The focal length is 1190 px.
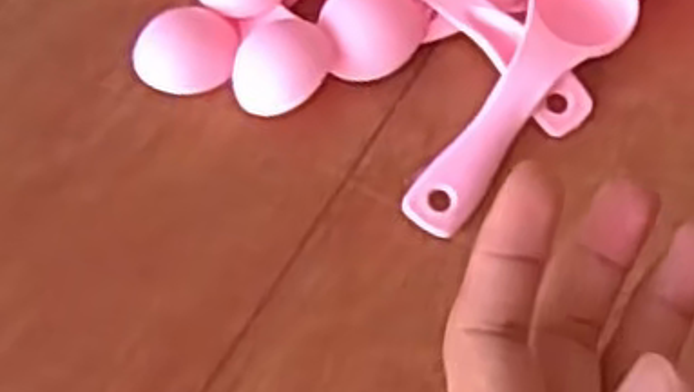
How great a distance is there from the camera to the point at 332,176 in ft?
1.31

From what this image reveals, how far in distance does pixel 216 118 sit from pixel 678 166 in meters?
0.16

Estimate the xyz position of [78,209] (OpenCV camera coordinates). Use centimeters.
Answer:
(-8.8, 0.4, 40.5)

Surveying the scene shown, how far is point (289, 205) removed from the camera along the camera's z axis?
396 millimetres

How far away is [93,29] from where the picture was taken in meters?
0.45

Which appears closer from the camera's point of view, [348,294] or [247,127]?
[348,294]

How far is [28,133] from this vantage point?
1.395 feet

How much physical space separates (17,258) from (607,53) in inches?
8.15

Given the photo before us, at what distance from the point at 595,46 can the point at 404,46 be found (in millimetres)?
67

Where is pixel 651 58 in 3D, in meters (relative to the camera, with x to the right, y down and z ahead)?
(0.108, -0.048, 0.412)

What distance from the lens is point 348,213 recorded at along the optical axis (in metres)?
0.39

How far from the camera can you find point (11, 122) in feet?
1.41

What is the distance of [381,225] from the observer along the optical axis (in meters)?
0.39

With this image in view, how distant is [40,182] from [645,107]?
207 millimetres

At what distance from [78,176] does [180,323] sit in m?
0.07

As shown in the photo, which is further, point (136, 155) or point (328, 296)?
point (136, 155)

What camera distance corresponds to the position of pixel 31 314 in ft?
1.26

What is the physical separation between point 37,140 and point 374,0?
0.414ft

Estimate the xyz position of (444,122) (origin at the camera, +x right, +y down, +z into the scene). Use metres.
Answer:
(0.034, -0.025, 0.407)

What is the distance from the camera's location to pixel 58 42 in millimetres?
450
